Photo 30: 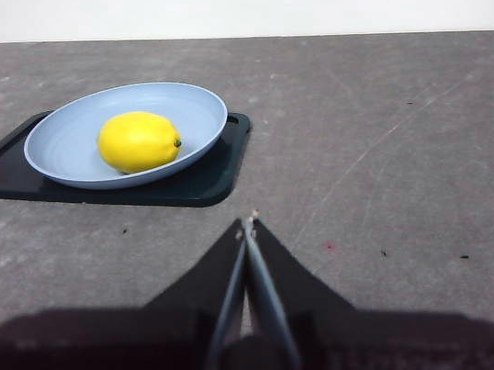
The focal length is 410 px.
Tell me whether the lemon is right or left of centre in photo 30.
Left.
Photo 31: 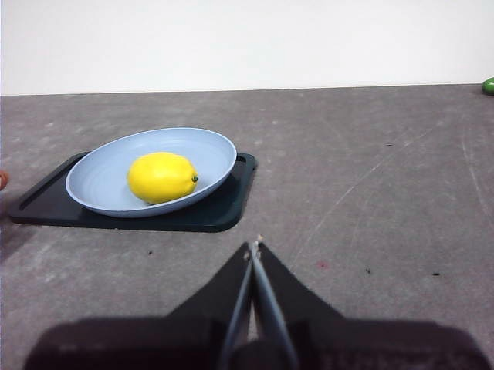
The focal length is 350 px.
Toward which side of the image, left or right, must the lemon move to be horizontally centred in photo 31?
Right.
